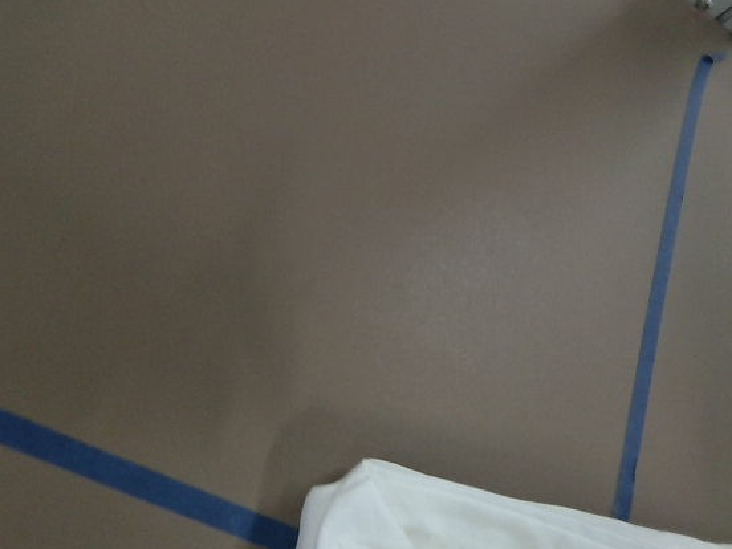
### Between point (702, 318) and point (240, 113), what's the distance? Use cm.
About 26.2 centimeters apart.

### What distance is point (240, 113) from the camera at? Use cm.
Roughly 26.5 centimeters.

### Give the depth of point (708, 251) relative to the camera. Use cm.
It's about 34.9 centimeters away.

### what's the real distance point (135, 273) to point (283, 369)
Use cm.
Around 6.6 centimeters.

